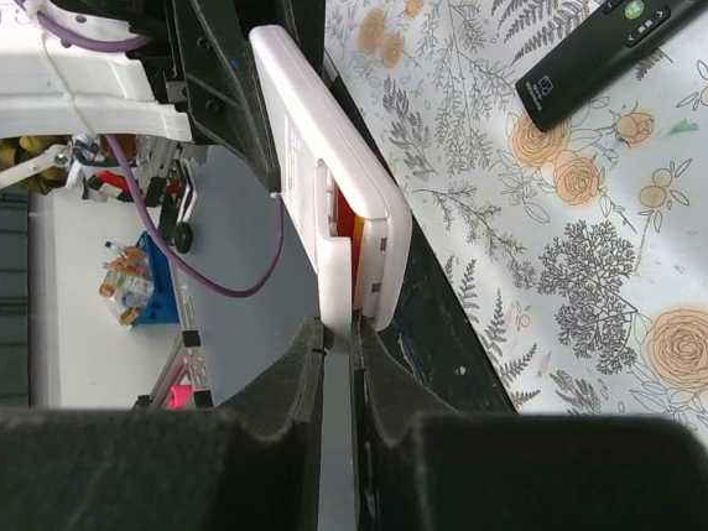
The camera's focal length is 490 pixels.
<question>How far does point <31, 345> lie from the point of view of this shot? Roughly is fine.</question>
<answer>roughly 228 centimeters</answer>
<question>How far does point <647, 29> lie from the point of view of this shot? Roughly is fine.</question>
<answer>roughly 24 centimeters</answer>
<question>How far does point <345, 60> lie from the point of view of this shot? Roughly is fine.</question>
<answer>roughly 47 centimeters</answer>
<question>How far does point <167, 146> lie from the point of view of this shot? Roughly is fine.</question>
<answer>roughly 93 centimeters</answer>
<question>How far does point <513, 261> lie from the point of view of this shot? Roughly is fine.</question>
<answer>roughly 32 centimeters</answer>
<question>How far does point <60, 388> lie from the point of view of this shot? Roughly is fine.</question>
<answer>roughly 225 centimeters</answer>
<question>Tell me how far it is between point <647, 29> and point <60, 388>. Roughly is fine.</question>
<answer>roughly 262 centimeters</answer>
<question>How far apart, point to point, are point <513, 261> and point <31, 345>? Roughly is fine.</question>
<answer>roughly 259 centimeters</answer>
